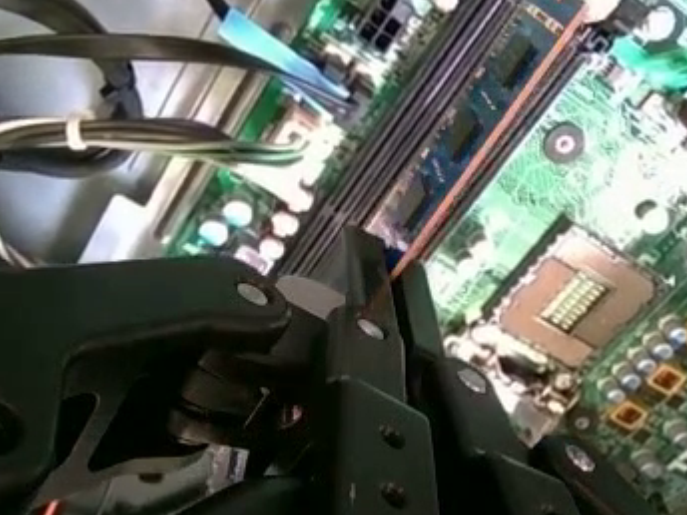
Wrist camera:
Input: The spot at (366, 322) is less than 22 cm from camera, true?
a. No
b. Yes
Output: b.
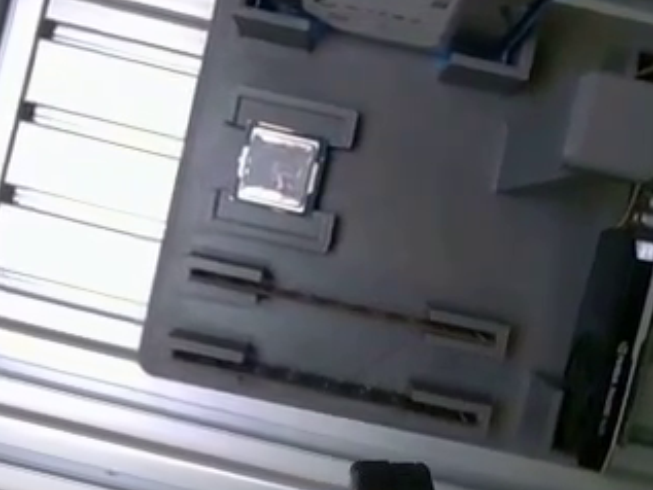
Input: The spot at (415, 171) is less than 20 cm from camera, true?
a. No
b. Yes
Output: a.
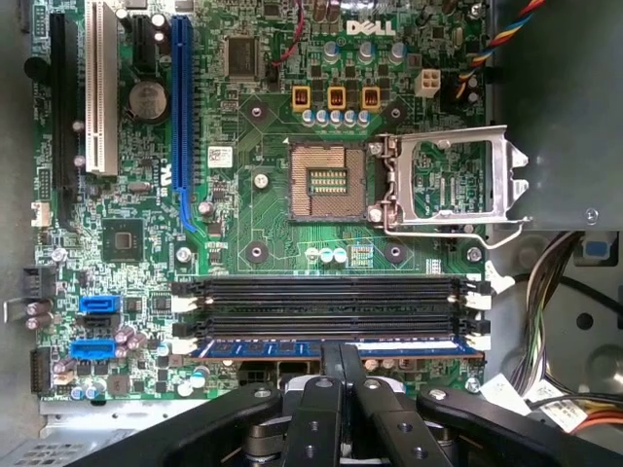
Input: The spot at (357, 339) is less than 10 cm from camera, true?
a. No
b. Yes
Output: a.
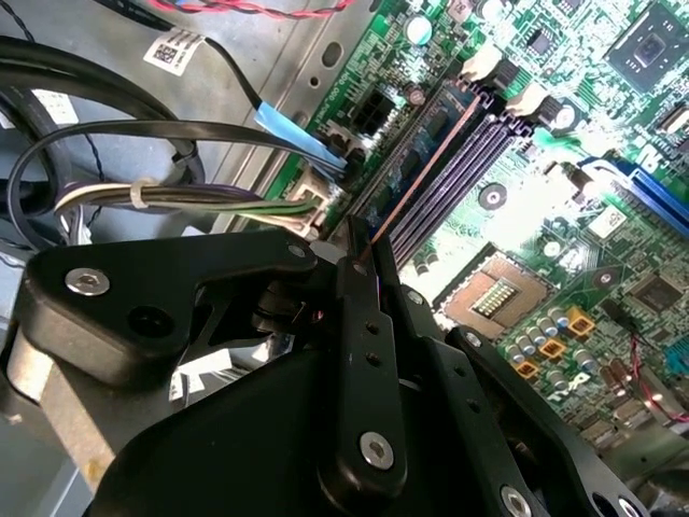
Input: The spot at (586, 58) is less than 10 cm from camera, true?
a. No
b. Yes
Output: a.
